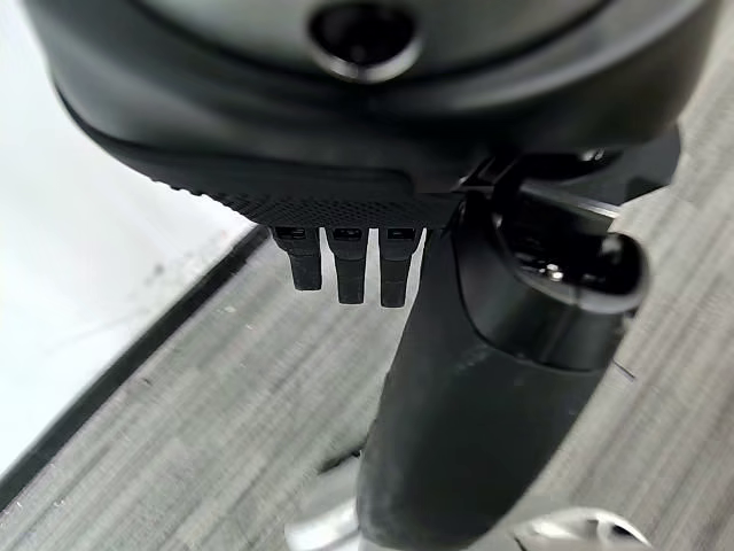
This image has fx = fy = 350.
depth at the surface at [270, 276]: 23.1 inches
the surface at [565, 487] or the surface at [349, 277] farther away: the surface at [565, 487]
the surface at [682, 281] camera distance: 23.8 inches
the surface at [169, 474] camera distance: 20.6 inches
measured depth of the surface at [679, 451]: 21.5 inches
the surface at [708, 105] z distance from camera: 26.9 inches
true distance the surface at [349, 277] to the surface at [682, 281]: 27.4 inches
